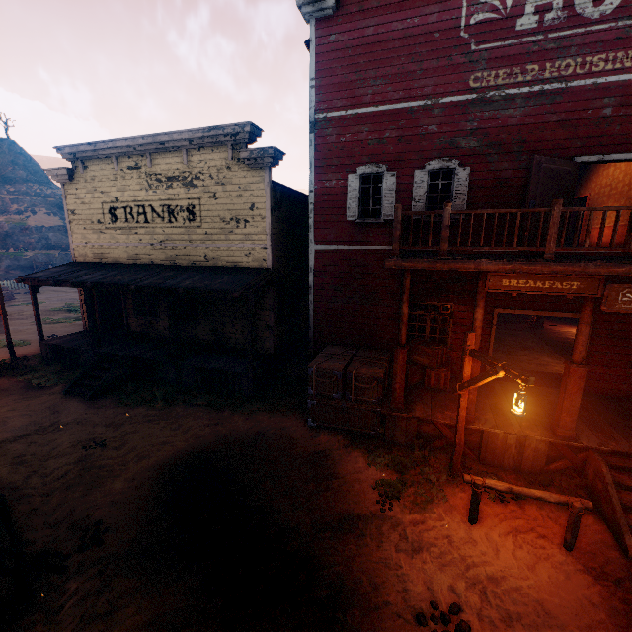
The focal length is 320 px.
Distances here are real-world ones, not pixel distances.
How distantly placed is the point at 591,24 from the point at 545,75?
48.8 inches

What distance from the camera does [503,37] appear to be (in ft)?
26.4

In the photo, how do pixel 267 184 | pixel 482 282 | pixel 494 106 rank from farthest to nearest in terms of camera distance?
pixel 267 184
pixel 494 106
pixel 482 282

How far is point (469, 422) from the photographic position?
24.8 ft

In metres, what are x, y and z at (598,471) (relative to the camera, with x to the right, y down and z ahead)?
(5.66, 3.11, 6.32)

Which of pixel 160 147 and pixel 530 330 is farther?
pixel 530 330

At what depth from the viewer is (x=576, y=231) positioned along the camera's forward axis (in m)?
5.90

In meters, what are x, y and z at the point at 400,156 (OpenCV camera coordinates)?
(2.50, -4.73, 9.38)

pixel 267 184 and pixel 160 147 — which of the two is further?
pixel 160 147

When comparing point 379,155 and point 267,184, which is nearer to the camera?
point 379,155

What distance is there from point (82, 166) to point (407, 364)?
49.5 feet

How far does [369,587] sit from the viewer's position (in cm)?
484

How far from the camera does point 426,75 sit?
8758 millimetres

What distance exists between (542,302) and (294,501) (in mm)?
8427

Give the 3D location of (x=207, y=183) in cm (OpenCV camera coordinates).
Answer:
(-393, -483, 1148)

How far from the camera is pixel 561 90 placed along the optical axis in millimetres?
7898

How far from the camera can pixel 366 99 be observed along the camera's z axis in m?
9.35

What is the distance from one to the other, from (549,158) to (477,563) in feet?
28.7

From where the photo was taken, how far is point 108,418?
31.0ft

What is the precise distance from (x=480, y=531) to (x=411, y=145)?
31.4 ft

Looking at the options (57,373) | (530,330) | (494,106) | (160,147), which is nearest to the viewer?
(494,106)

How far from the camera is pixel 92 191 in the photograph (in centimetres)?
1330

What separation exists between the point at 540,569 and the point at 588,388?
606 centimetres
